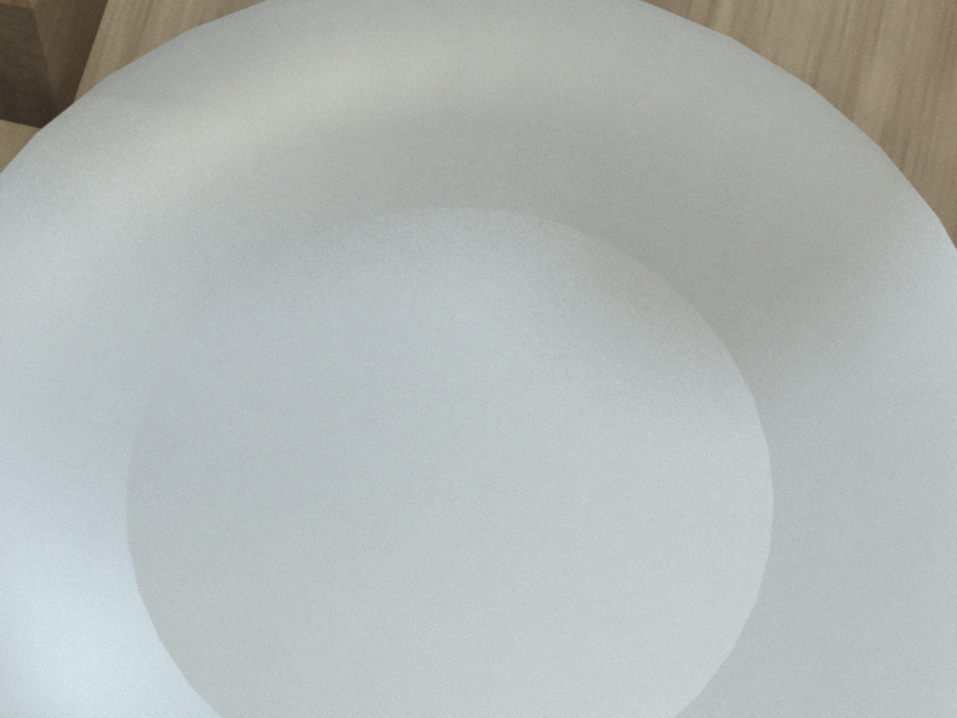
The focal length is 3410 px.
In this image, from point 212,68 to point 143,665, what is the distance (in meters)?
0.125

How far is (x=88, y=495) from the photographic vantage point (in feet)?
2.169

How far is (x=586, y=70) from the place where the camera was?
69.3cm

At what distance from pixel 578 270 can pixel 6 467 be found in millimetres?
121

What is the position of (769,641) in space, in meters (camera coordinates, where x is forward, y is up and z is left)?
(0.648, -0.054, -0.055)

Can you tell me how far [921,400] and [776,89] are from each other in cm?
7.2

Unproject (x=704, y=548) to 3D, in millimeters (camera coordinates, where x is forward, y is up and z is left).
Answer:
(659, -36, -44)

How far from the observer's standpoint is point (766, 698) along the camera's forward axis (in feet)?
2.103

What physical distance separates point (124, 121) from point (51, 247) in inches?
1.20

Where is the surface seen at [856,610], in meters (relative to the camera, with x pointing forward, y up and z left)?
(0.646, -0.048, -0.071)

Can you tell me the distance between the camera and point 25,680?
2.095 feet

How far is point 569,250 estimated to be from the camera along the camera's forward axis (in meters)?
0.686

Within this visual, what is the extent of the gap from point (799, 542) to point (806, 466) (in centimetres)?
1.6

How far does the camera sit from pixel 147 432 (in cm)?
67.0

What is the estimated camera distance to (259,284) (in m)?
0.683

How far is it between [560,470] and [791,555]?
1.89 inches

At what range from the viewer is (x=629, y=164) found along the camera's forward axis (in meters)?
0.688

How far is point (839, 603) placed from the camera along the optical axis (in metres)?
0.648
